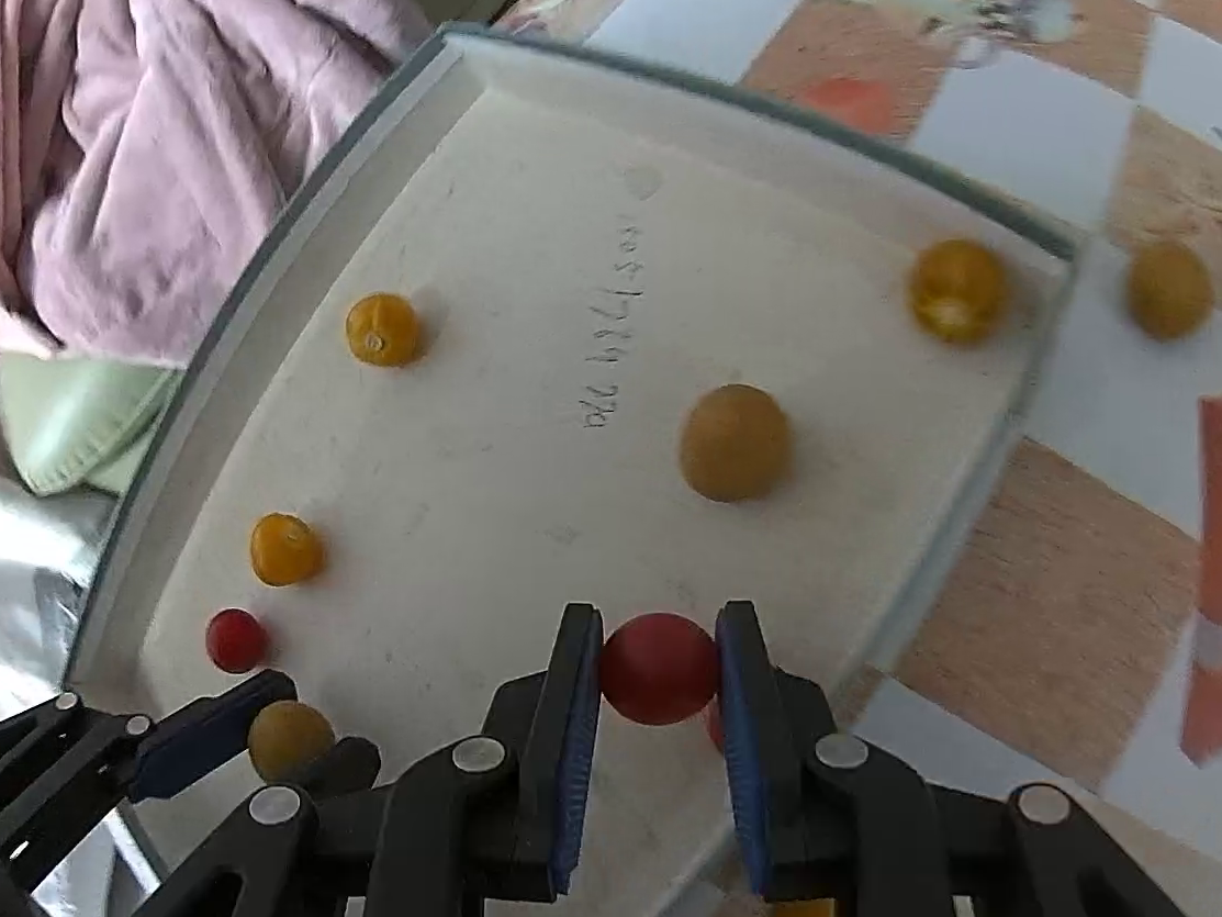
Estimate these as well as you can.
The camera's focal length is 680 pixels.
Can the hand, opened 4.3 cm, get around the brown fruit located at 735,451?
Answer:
yes
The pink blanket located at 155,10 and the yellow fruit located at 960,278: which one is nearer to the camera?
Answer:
the yellow fruit
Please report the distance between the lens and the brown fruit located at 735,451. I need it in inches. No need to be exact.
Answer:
6 in
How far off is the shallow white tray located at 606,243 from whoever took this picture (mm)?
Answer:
187 mm
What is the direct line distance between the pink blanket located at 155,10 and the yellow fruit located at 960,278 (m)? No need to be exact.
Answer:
0.57 m
